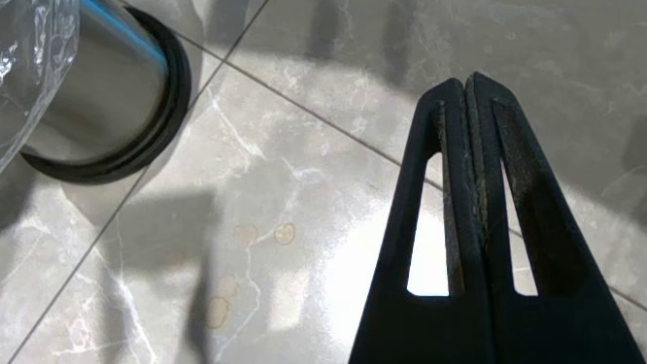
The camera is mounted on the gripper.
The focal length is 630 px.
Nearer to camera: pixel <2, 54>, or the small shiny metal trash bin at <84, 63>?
pixel <2, 54>

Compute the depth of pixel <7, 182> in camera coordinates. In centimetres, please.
80.6 cm

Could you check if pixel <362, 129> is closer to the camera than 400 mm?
no

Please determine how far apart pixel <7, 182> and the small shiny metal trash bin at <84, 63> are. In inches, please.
10.2 in

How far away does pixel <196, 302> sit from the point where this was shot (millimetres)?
726 mm

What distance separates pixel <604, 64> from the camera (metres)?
0.661 m

